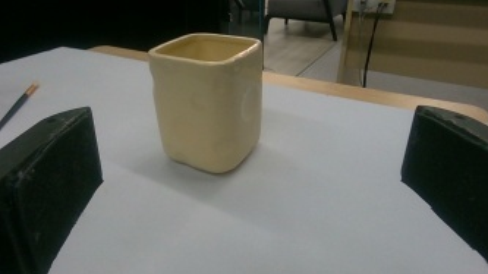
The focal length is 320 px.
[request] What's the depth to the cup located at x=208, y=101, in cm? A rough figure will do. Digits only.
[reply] 26
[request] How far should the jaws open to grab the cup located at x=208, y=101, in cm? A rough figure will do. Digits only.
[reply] 10
